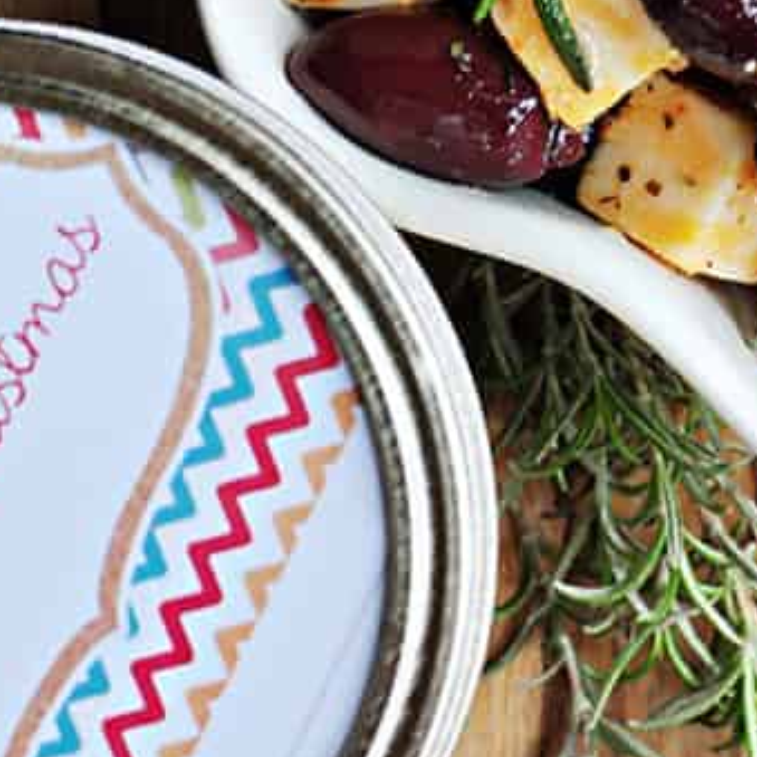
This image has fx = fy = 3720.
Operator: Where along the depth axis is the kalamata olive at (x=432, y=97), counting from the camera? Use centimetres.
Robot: I'd say 34.1 centimetres.
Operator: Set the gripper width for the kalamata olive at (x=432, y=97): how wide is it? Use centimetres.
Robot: Probably around 1.4 centimetres.
